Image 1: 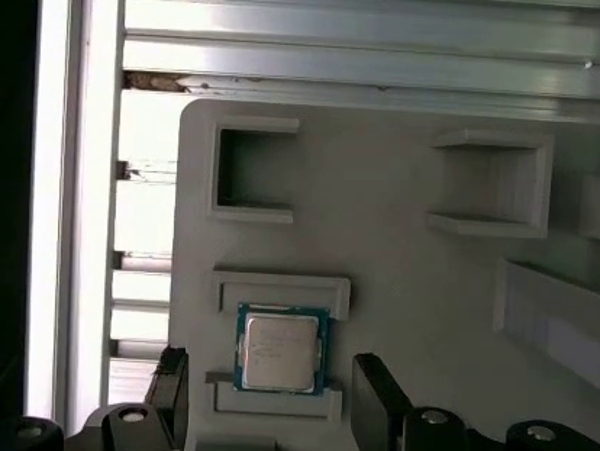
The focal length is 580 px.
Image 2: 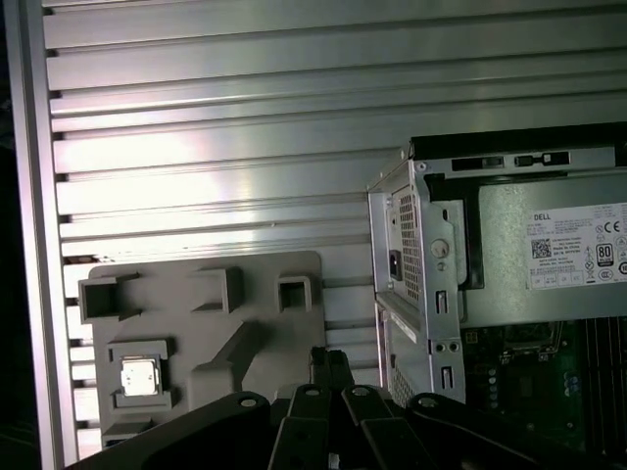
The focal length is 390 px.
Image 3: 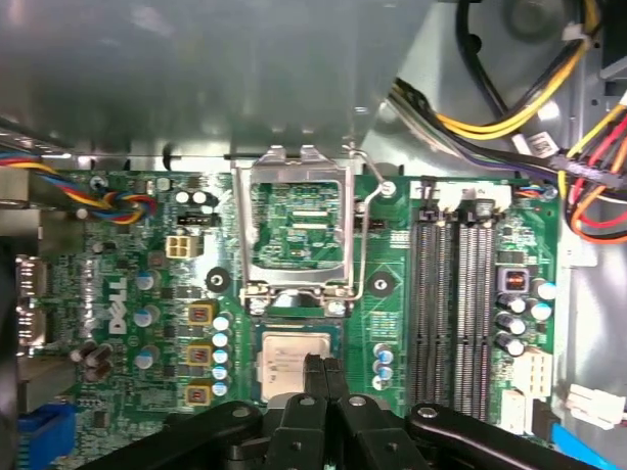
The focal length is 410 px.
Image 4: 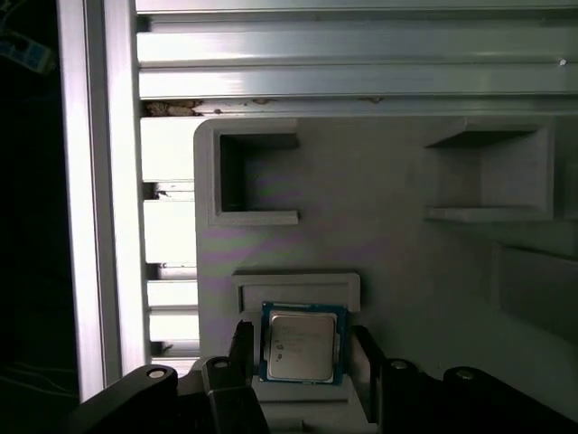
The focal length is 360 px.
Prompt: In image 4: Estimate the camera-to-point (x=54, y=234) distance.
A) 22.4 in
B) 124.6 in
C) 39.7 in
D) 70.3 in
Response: C

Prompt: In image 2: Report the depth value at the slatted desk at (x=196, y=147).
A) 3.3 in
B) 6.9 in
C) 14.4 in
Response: C

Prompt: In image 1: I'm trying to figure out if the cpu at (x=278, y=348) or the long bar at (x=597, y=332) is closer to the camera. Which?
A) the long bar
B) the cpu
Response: A

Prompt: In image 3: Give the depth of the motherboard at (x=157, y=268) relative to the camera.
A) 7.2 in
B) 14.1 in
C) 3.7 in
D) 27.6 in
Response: A

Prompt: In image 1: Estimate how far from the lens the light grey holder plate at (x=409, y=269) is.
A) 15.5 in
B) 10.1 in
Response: B

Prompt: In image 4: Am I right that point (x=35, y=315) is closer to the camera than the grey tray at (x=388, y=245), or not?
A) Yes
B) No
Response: B

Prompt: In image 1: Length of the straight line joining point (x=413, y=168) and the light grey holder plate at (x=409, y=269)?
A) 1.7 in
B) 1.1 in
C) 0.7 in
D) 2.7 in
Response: A

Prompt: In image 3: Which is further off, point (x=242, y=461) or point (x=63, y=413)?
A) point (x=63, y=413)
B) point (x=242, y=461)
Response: A

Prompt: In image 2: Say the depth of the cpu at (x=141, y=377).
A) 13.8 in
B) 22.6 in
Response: A

